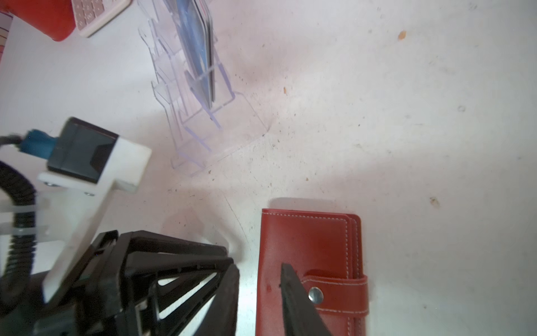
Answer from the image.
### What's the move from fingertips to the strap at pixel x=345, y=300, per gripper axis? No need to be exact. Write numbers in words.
six centimetres to the right, four centimetres down, one centimetre forward

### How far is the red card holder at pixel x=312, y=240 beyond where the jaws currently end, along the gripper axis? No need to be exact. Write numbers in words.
four centimetres

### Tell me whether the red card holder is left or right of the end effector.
right

